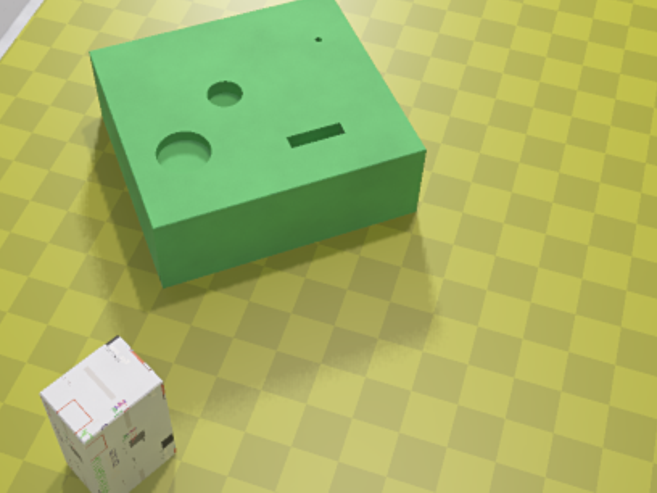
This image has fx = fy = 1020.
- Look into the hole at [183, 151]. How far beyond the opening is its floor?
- About 0.8 cm
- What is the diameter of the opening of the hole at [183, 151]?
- About 3.5 cm
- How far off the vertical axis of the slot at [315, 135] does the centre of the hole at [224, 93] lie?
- About 6.9 cm
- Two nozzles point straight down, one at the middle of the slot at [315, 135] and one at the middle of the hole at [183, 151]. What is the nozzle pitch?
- About 8.4 cm
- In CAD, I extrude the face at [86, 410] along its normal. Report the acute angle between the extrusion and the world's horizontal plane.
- About 90°
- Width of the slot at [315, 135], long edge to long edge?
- About 1.0 cm
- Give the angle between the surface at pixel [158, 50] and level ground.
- About 0°
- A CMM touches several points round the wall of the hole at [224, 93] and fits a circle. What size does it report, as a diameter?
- About 2.4 cm
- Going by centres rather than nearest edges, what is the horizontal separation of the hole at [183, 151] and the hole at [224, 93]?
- About 5.6 cm
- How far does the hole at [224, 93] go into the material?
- About 1.1 cm
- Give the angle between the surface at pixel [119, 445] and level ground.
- About 90°
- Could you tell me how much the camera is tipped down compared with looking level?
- About 54°
